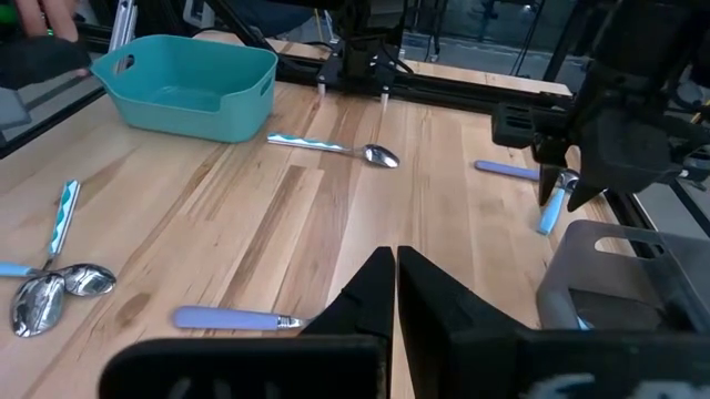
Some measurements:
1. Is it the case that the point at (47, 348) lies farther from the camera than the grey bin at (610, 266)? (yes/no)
no
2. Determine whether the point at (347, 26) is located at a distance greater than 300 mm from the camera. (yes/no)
yes
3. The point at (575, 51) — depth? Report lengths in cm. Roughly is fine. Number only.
326
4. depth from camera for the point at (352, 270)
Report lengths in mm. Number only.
345
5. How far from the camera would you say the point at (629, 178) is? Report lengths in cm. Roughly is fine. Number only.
26
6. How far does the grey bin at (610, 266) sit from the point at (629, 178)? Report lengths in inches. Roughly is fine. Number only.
4
